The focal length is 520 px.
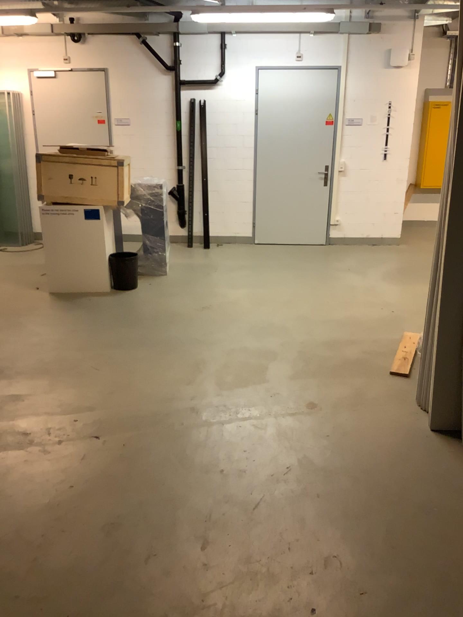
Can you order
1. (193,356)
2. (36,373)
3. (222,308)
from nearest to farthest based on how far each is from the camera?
(36,373), (193,356), (222,308)

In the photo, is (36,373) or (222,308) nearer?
(36,373)

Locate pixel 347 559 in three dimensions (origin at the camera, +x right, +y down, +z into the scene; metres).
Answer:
(0.46, 1.01, 2.02)

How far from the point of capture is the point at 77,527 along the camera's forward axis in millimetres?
2180

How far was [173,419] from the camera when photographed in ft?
9.78

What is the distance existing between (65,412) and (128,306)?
1.90m

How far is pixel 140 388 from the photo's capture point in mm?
3326

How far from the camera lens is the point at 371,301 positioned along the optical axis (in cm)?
499

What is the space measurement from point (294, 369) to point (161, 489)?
1471mm

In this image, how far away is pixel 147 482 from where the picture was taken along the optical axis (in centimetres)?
245

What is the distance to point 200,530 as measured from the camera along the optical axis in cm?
217

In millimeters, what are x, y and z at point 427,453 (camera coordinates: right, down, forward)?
(1017, 785, 2674)

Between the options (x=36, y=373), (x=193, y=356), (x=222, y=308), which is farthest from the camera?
(x=222, y=308)

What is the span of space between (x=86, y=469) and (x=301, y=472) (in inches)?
41.5

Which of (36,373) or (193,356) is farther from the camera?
(193,356)

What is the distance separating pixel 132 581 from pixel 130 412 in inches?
47.7

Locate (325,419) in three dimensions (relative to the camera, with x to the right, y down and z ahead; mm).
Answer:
(548, 679, 2977)

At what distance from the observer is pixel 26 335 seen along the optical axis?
4156 mm

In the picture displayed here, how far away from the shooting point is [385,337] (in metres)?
4.16

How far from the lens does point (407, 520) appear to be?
2215 millimetres

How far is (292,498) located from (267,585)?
0.48 meters

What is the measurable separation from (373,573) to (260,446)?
91cm
